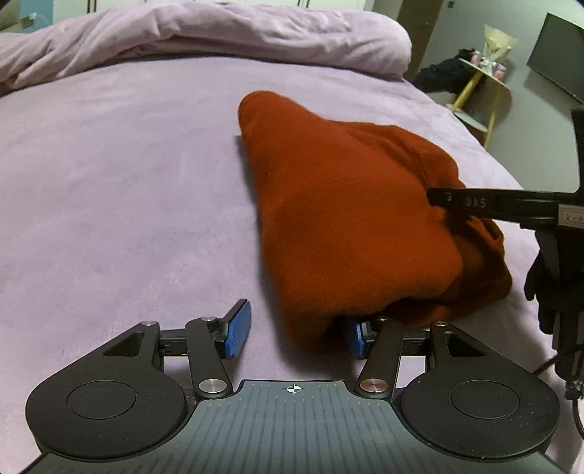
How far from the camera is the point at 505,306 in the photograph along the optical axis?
184 mm

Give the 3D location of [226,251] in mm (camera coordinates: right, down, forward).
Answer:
(-43, 7, 177)

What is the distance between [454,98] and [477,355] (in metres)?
2.285

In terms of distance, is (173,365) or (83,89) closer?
(173,365)

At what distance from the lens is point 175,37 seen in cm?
50.2

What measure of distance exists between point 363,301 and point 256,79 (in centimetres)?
48.1

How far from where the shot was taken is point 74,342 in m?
0.114

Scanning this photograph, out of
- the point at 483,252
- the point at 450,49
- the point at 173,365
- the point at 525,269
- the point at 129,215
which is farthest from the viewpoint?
the point at 450,49

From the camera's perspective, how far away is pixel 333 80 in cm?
52.2

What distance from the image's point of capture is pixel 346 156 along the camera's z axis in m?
0.156

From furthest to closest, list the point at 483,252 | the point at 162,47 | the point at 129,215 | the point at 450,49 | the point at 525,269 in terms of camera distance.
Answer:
the point at 450,49 > the point at 162,47 > the point at 525,269 > the point at 129,215 > the point at 483,252

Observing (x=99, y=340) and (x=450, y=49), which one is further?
(x=450, y=49)

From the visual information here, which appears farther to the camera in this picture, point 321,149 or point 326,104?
point 326,104

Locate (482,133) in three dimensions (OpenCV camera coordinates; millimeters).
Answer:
(1424, -805, 1569)

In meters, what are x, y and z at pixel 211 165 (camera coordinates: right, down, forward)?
(-0.077, -0.071, 0.244)

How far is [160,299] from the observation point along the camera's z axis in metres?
0.145

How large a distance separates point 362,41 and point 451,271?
0.742 metres

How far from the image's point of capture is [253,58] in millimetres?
577

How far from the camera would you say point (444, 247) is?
13.4cm

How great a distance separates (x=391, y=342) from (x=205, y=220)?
15.5 cm

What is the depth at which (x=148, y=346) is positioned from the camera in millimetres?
76

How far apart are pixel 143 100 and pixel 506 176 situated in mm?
649

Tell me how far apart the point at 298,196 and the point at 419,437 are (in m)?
0.121
